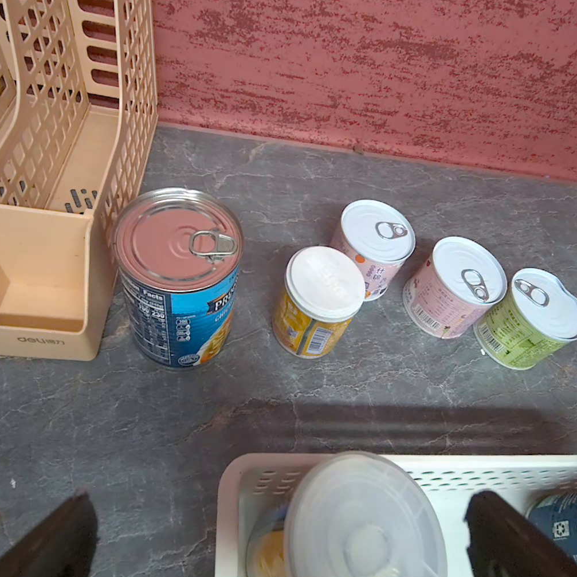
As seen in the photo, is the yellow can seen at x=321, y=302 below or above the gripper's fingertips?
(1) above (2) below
1
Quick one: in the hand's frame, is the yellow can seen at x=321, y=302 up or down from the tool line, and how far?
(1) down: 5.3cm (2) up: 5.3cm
1
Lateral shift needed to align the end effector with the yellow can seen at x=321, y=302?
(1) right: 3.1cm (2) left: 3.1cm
1
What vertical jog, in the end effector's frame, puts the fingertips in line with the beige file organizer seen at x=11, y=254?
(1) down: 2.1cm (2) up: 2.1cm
1
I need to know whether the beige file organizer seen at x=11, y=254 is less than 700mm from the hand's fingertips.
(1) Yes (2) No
1
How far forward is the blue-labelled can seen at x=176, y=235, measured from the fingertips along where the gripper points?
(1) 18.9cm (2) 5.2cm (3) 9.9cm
1
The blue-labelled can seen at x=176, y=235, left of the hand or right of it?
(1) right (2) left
2
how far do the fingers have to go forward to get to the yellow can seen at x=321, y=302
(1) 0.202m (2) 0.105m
1
